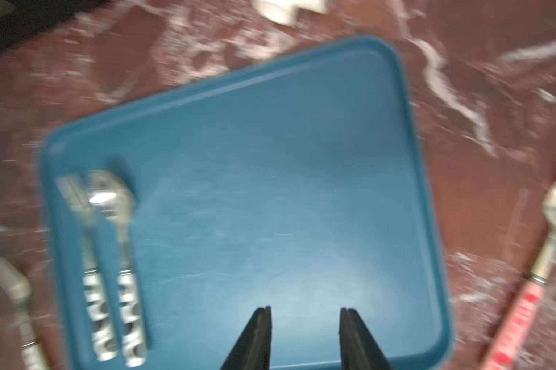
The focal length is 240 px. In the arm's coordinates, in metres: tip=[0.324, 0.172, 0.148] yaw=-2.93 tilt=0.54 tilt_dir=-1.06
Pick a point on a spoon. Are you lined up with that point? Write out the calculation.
Spoon: at (111, 198)
Spot straight below the gripper: (329, 251)
Offset right in the image ≈ -0.209 m
Offset up in the image ≈ 0.042 m
Image right, in the arm's axes = (cos(yaw), sin(yaw)) = (cos(-2.93), sin(-2.93)) = (-0.978, -0.210)
Image up, in the arm's axes = (-sin(yaw), cos(yaw)) = (0.210, -0.978)
Move = offset right × image right + offset up × image up = -0.209 × (-0.978, -0.210) + 0.042 × (0.210, -0.978) = (0.213, 0.003) m
Goal = tip + move = (0.324, 0.172) + (0.213, 0.003) = (0.537, 0.175) m
Length of the move = √(0.213² + 0.003²) = 0.213 m
Lined up (within 0.02 m)? 0.213 ≥ 0.02, so no
